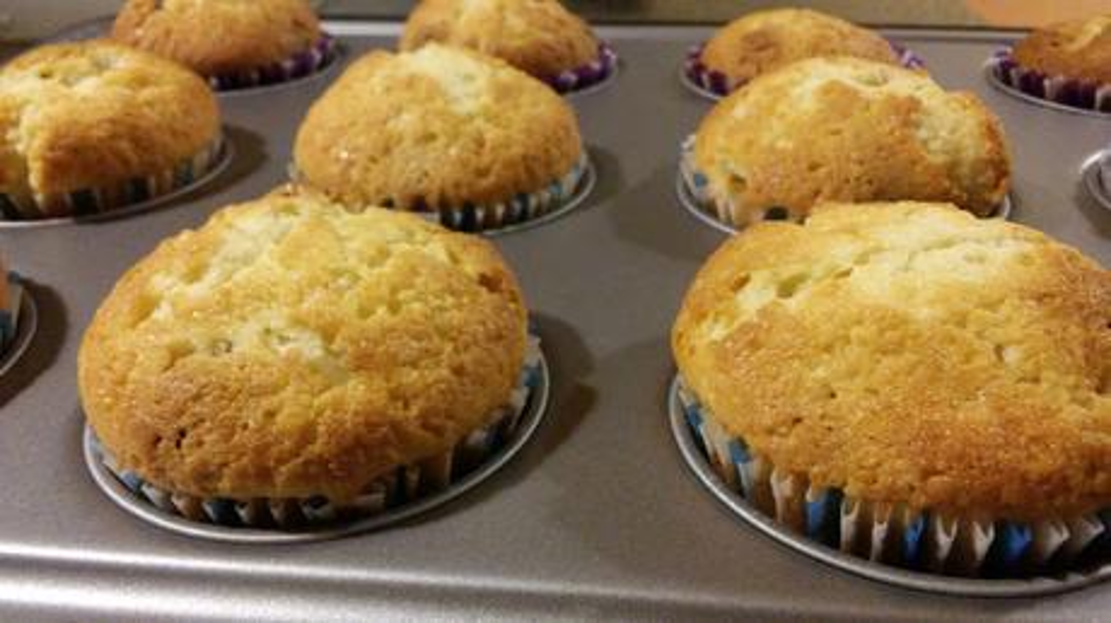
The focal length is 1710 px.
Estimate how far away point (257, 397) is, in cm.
26.9
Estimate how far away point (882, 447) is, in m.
0.26
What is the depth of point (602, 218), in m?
0.36
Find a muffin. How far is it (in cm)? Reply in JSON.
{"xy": [300, 361], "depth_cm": 27.3}
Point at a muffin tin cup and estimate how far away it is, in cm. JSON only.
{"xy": [322, 513], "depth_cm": 26.7}
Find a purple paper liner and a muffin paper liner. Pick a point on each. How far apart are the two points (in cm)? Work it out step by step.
Purple paper liner: at (730, 85), depth ≈ 41.8 cm
Muffin paper liner: at (368, 501), depth ≈ 26.9 cm
Gap across the image ≈ 11.1 cm
Depth gap = 41.8 − 26.9 = 14.9 cm
Straight-line distance = √(gap across the image² + depth gap²) = √(11.1² + 14.9²) = 18.6 cm
